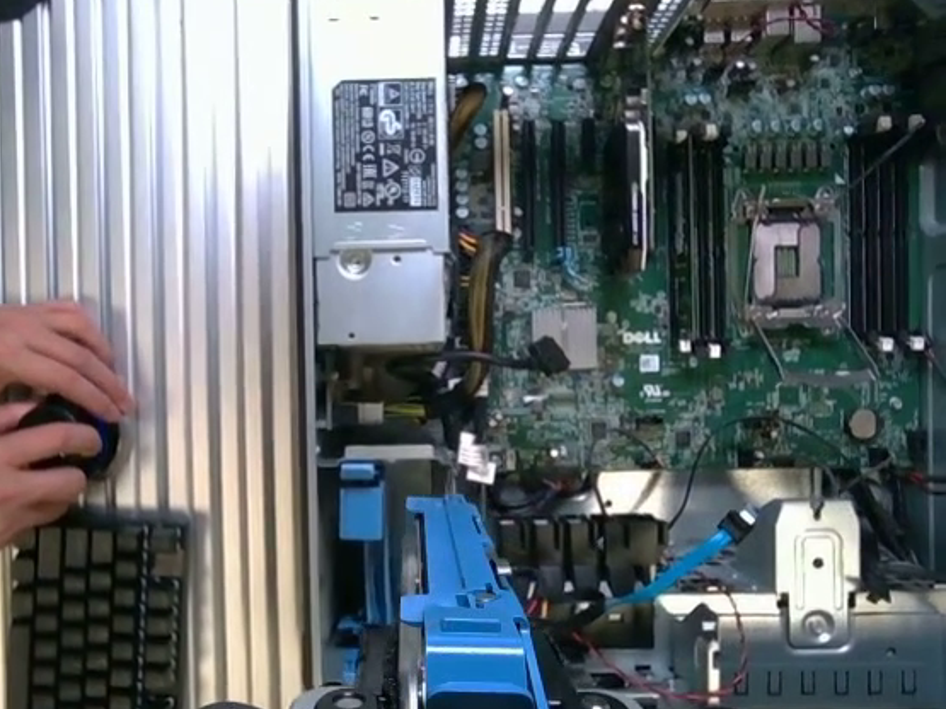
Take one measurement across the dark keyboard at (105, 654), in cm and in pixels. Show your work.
Real size ≈ 12.3 cm
Edges: (9, 651), (179, 658)
Apparent size = √((179 - 9)² + (658 - 651)²) = 170 px
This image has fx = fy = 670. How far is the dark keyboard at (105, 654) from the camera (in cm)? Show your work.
Distance from the camera = focal length × real size / apparent size = 670 × 12.3 / 170 = 48.5 cm
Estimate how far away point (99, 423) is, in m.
0.474
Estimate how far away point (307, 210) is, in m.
0.325
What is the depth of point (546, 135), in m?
0.470
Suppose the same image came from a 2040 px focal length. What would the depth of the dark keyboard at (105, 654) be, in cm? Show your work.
Distance from the camera = focal length × real size / apparent size = 2040 × 12.3 / 170 = 147.6 cm
